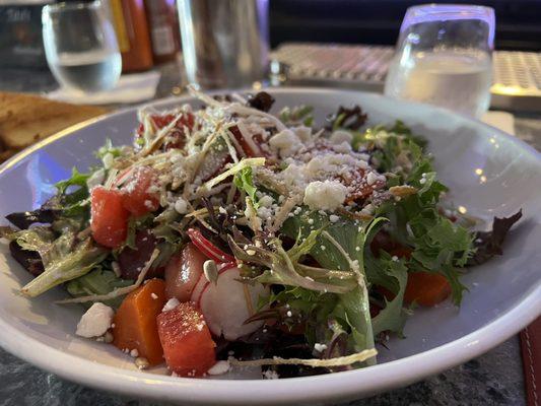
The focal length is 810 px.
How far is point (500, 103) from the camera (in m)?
0.672
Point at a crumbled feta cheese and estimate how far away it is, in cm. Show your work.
Pixel: (325, 195)
Endpoints: (305, 197), (346, 192)
Apparent span = √((346 - 305)² + (197 - 192)²) = 41 px
Actual span ≈ 2.0 cm
Distance from the camera = focal length × actual span / apparent span = 810 × 2.0 / 41 = 39.5 cm
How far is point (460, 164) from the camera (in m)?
0.471
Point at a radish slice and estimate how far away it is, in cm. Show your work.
Pixel: (230, 305)
Endpoints: (227, 339), (234, 266)
Apparent span = √((234 - 227)² + (339 - 266)²) = 73 px
Actual span ≈ 3.4 cm
Distance from the camera = focal length × actual span / apparent span = 810 × 3.4 / 73 = 37.7 cm
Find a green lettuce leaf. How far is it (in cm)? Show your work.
Pixel: (66, 268)
Endpoints: (22, 292), (104, 248)
Apparent span = √((104 - 22)² + (292 - 248)²) = 93 px
Actual span ≈ 4.5 cm
Distance from the camera = focal length × actual span / apparent span = 810 × 4.5 / 93 = 39.2 cm
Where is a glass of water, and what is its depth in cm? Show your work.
Pixel: (445, 58)
Endpoints: (424, 102), (467, 5)
Apparent span = √((467 - 424)² + (102 - 5)²) = 106 px
Actual span ≈ 7.5 cm
Distance from the camera = focal length × actual span / apparent span = 810 × 7.5 / 106 = 57.3 cm
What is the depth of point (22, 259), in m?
0.395
